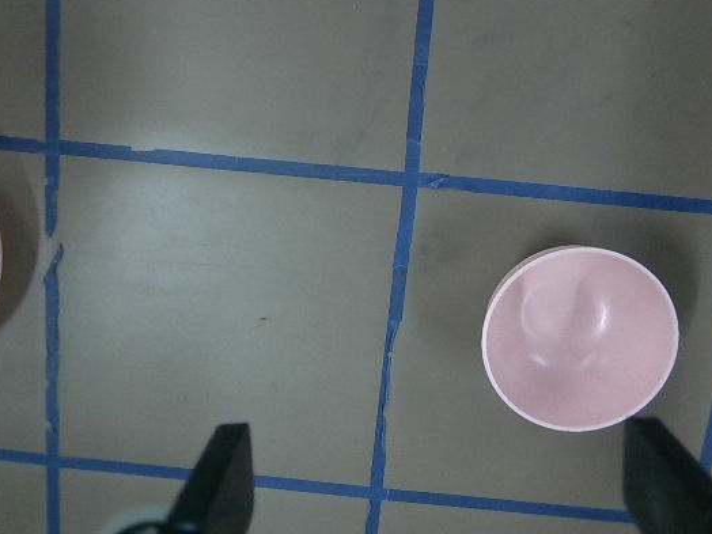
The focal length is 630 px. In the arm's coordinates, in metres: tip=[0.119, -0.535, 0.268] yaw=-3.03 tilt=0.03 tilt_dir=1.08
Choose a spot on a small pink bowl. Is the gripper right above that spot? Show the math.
Small pink bowl: pixel (579, 340)
Going straight down, the gripper lands at: (415, 241)
Error right in the picture ≈ 0.114 m
Error up in the picture ≈ -0.073 m
Picture right, in the arm's axes = (cos(yaw), sin(yaw)) = (cos(-3.03), sin(-3.03)) = (-0.994, -0.111)
Picture up, in the arm's axes = (-sin(yaw), cos(yaw)) = (0.111, -0.994)
Move = error right * picture right + error up * picture up = 0.114 * (-0.994, -0.111) + (-0.073) * (0.111, -0.994) = (-0.121, 0.060) m
New position = tip + move = (0.119, -0.535) + (-0.121, 0.060) = (-0.002, -0.475) m
Length of the move = sqrt((-0.121)^2 + 0.060^2) = 0.135 m
Lined up (within 0.02 m)? 0.135 >= 0.02, so no
